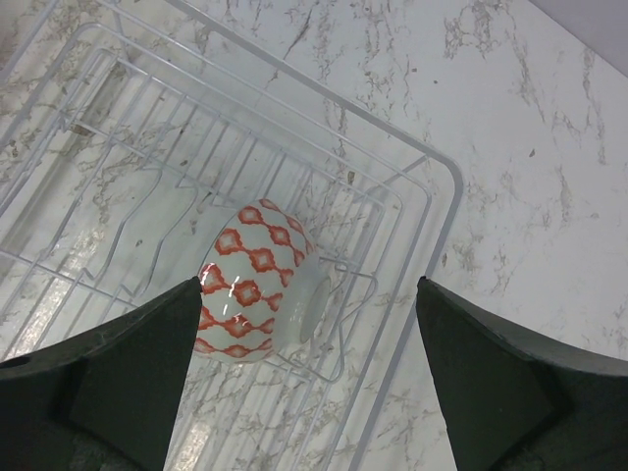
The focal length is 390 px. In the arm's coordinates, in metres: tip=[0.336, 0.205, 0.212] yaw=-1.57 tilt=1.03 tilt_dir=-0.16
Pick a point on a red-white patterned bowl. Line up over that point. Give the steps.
Red-white patterned bowl: at (265, 282)
Where the gripper would land: (275, 290)
Gap right in the picture ≈ -0.006 m
Gap up in the picture ≈ 0.005 m
Picture right, in the arm's axes = (cos(yaw), sin(yaw)) = (cos(-1.57), sin(-1.57)) = (0.001, -1.000)
Picture up, in the arm's axes = (-sin(yaw), cos(yaw)) = (1.000, 0.001)
Move = gap right × picture right + gap up × picture up = -0.006 × (0.001, -1.000) + 0.005 × (1.000, 0.001) = (0.005, 0.006) m
New position = tip + move = (0.336, 0.205) + (0.005, 0.006) = (0.341, 0.211) m
Distance to move = √(0.005² + 0.006²) = 0.008 m
Lined up before the move (within 0.02 m)? 0.008 < 0.02, so yes
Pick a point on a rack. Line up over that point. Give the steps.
Rack: at (144, 134)
Where the gripper would land: (275, 290)
Gap right in the picture ≈ -0.094 m
Gap up in the picture ≈ 0.133 m
Picture right, in the arm's axes = (cos(yaw), sin(yaw)) = (cos(-1.57), sin(-1.57)) = (0.001, -1.000)
Picture up, in the arm's axes = (-sin(yaw), cos(yaw)) = (1.000, 0.001)
Move = gap right × picture right + gap up × picture up = -0.094 × (0.001, -1.000) + 0.133 × (1.000, 0.001) = (0.133, 0.094) m
New position = tip + move = (0.336, 0.205) + (0.133, 0.094) = (0.469, 0.299) m
Distance to move = √(0.133² + 0.094²) = 0.163 m
Lined up before the move (within 0.02 m)? 0.163 ≥ 0.02, so no
